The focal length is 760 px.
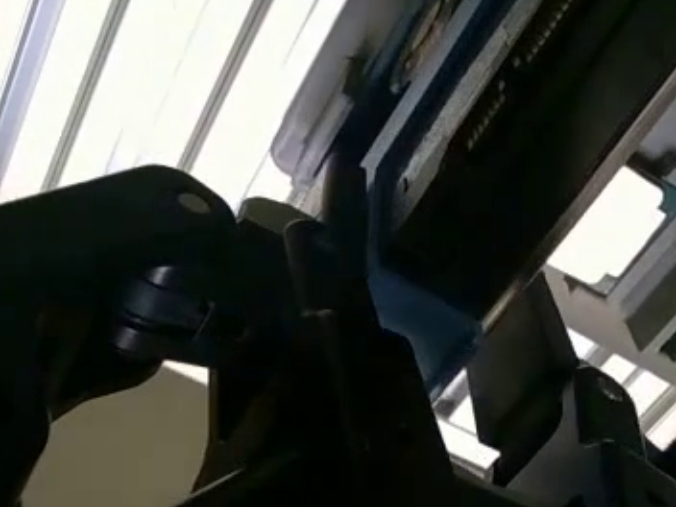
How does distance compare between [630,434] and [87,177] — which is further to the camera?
[87,177]

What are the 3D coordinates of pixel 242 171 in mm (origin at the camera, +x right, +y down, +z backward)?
(-33, -29, -276)

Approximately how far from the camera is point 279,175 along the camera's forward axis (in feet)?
0.905

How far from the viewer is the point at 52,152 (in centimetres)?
27.9

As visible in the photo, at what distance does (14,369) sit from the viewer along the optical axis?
74mm

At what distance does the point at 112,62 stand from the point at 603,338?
20.3 cm

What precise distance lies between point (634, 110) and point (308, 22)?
6.59 inches

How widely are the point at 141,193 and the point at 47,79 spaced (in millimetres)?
183

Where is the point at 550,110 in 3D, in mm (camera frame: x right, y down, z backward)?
(28, -19, -100)

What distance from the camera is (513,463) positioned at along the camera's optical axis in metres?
0.116

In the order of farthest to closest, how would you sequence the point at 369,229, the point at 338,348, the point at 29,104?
1. the point at 29,104
2. the point at 369,229
3. the point at 338,348

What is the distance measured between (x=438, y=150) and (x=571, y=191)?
0.019 metres

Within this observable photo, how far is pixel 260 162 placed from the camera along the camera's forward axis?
10.78 inches

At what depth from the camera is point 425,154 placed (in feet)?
0.375

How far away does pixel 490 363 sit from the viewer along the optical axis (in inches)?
5.35

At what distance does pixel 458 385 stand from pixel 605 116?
22.6cm

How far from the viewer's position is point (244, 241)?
0.110 m

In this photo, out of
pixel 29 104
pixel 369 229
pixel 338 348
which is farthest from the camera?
pixel 29 104

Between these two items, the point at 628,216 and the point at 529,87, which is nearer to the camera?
the point at 529,87

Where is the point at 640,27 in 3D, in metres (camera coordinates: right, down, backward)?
(0.038, -0.029, -0.094)

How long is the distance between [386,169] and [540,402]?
4.6 centimetres

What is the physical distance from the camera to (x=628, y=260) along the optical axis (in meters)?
0.257

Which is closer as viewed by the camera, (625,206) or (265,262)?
(265,262)
